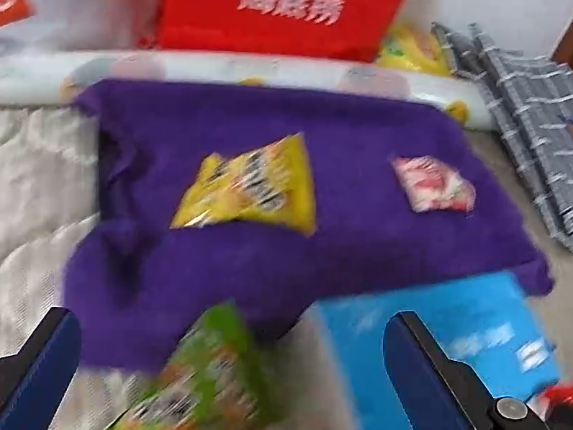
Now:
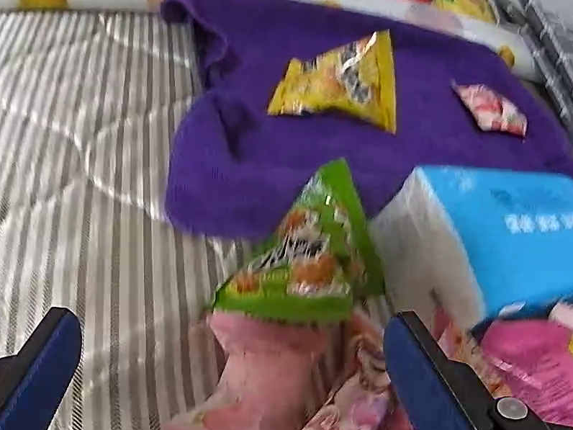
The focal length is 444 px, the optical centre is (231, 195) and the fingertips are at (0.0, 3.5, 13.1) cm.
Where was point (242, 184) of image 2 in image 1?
[136, 315]
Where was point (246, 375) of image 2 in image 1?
out of view
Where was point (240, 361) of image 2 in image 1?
out of view
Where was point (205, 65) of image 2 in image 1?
[106, 181]
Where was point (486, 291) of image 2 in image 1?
out of view
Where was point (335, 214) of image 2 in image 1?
[210, 369]
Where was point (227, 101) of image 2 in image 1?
[119, 232]
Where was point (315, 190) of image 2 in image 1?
[196, 339]
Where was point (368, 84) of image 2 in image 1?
[280, 190]
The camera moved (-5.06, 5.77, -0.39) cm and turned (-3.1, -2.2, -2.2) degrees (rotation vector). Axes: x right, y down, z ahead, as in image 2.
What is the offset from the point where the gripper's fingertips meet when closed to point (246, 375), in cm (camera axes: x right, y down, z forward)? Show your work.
In image 1: out of view, so can't triangulate
Depth by eye: about 16.1 cm
Right of the camera: about 0.6 cm
Down from the camera: about 6.9 cm
From the fingertips = (right, down, depth) - fingertips = (0.6, 6.9, 16.1) - (0.0, 3.5, 13.1) = (0.6, 3.4, 3.0) cm
Between the fingers? no
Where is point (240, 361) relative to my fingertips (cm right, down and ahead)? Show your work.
In image 1: out of view, so can't triangulate
Depth by eye: about 17.0 cm
Right of the camera: about 0.3 cm
Down from the camera: about 6.7 cm
From the fingertips = (right, down, depth) - fingertips = (0.3, 6.7, 17.0) - (0.0, 3.5, 13.1) = (0.3, 3.2, 3.9) cm
Between the fingers? no
